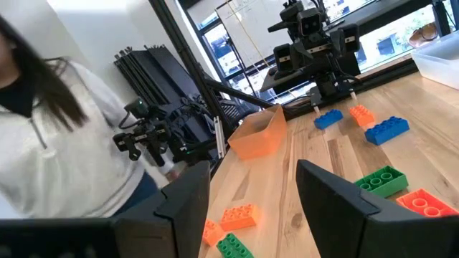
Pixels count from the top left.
Operator: To shrink the gap between the green block at 386,182 and the orange block at 241,217, which way in the picture should the green block at 386,182 be slid, right or left?
Robot: left
Operator: The green block at 386,182 would end up on which side, left or right, if the picture were turned through 360°?
Robot: right
